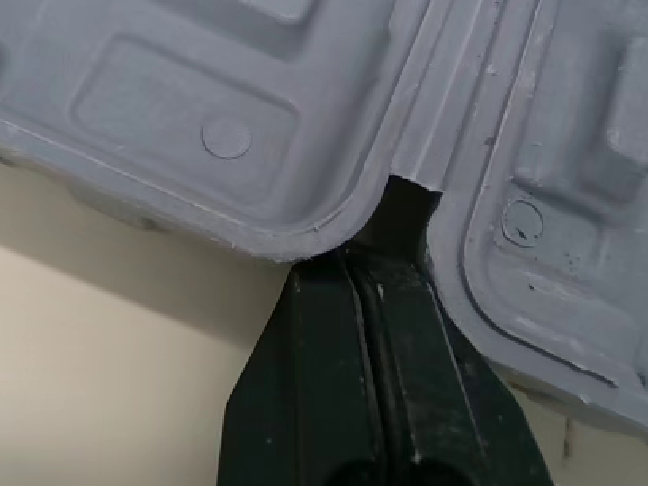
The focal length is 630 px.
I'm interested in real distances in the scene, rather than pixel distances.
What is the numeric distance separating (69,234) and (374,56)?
0.06 metres

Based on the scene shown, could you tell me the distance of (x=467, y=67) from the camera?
88 millimetres

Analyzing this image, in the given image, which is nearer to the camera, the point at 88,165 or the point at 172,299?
the point at 88,165

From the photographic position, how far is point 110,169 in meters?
0.07

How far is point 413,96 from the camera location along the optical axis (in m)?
0.09

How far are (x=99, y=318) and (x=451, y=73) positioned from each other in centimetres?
6.3

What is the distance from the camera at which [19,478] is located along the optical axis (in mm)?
88

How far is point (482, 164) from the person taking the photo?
0.276 ft

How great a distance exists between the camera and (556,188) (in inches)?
4.07

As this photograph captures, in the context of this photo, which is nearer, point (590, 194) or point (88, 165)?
point (88, 165)

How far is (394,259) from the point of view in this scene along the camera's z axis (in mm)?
85

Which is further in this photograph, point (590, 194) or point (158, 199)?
point (590, 194)

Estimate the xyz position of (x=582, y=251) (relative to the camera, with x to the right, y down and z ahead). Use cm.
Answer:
(4.2, 0.1, 10.4)

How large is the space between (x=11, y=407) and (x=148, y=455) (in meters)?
0.02

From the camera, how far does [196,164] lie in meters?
0.09

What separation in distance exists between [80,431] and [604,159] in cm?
9.4

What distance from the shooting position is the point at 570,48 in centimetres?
10.9

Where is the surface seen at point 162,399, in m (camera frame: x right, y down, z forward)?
(-0.024, 0.023, 0.094)

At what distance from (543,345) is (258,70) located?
0.06 meters

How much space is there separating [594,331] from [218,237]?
0.05 meters

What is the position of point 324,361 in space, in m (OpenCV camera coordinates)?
(0.000, 0.012, 0.066)
